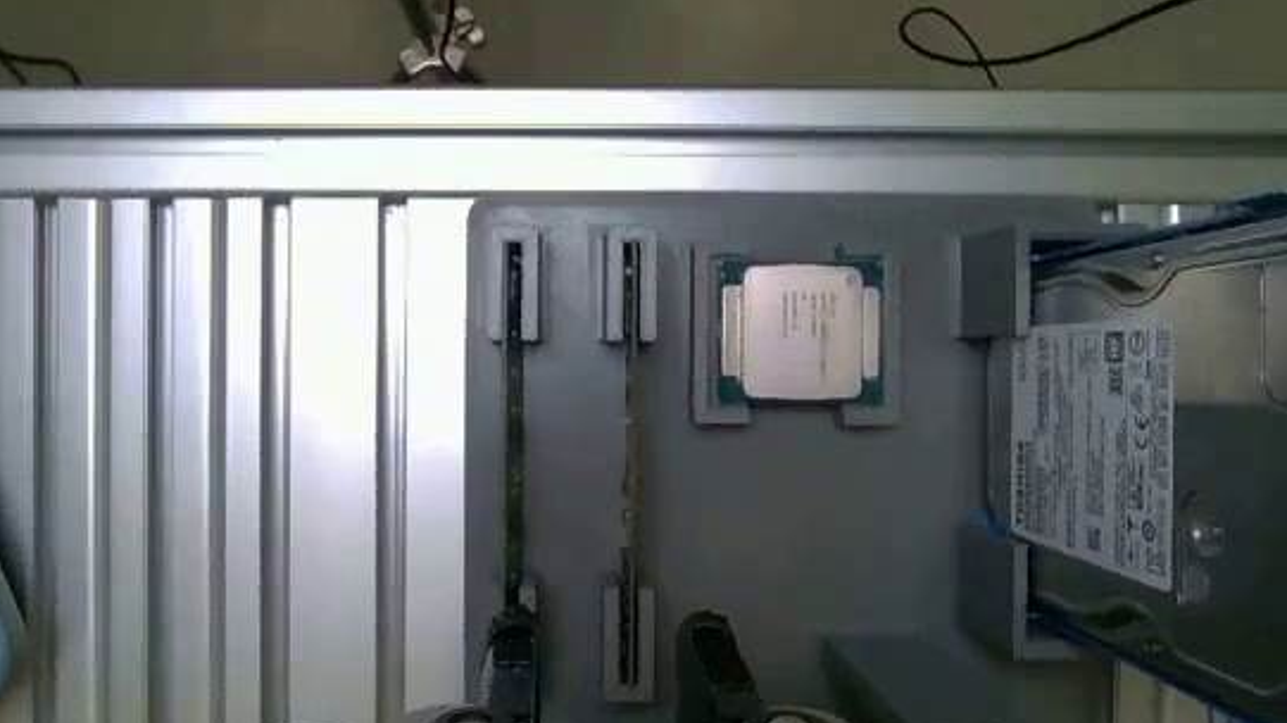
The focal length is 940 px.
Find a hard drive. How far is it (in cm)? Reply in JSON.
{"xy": [1140, 403], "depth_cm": 21.6}
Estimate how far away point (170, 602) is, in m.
0.315
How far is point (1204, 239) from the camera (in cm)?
20.2
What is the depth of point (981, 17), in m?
1.148
